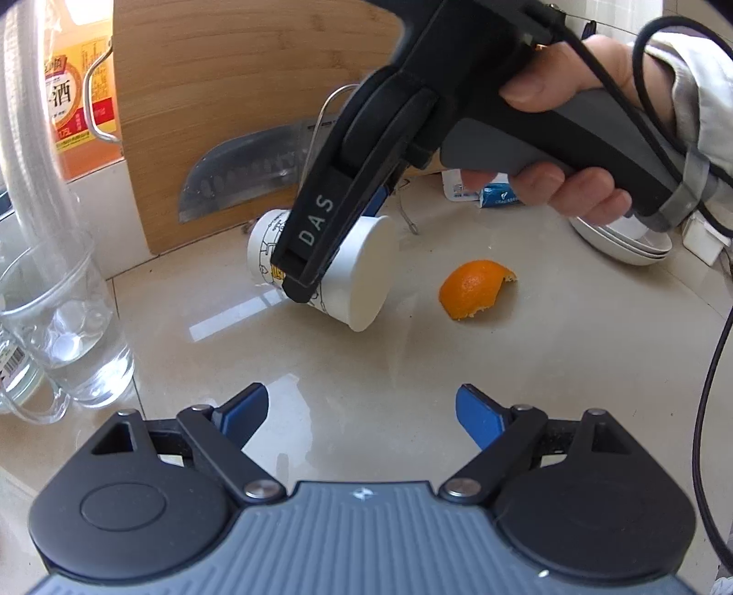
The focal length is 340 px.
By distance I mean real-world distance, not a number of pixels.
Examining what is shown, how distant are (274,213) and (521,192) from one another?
15.4cm

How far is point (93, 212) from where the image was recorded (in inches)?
8.93

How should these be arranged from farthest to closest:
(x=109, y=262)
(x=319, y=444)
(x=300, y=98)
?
(x=109, y=262), (x=300, y=98), (x=319, y=444)

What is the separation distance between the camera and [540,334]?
0.250m

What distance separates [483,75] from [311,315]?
198 mm

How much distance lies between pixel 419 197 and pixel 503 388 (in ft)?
0.952

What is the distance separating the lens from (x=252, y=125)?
0.725ft

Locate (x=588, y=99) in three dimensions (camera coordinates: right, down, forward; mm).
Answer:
(83, -77, 87)

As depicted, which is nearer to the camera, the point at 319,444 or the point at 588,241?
the point at 319,444

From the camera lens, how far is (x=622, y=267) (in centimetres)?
34.4

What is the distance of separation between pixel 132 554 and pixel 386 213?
382 millimetres

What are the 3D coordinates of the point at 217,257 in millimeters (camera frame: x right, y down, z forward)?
(-137, -48, 302)

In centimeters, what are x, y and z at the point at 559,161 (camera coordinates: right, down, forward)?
(7.8, -5.8, 11.0)

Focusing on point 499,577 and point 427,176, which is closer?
point 499,577

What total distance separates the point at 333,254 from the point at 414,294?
0.540ft

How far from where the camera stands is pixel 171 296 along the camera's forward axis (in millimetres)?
258

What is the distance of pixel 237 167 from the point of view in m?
0.221

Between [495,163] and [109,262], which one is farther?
[109,262]

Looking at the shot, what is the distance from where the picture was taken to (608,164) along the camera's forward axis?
102 millimetres

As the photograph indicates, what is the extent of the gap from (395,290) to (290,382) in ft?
0.386

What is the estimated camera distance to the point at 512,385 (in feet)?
0.699

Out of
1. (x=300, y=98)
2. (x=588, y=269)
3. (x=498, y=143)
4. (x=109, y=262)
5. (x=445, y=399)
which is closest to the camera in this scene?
(x=498, y=143)

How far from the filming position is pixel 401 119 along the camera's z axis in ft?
0.293
